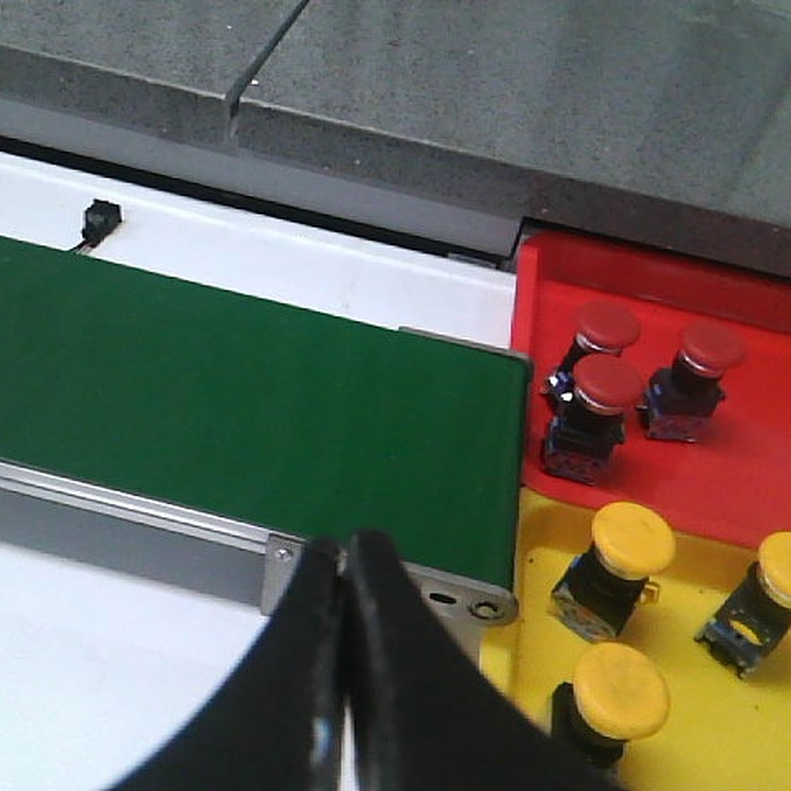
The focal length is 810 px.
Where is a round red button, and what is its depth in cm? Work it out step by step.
Pixel: (714, 346)
Edges: (690, 324), (732, 366)
Size in pixels = sqrt((732 - 690)^2 + (366 - 324)^2) = 59 px
True size: about 3.4 cm
Depth = focal length * true size / size in pixels = 810 * 3.4 / 59 = 46.7 cm
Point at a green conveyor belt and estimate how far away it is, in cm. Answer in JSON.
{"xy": [274, 416], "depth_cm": 40.6}
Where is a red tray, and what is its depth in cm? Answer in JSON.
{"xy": [783, 462], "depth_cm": 51.5}
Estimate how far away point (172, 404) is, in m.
0.404
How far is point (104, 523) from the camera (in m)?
0.432
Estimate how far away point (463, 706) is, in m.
0.072
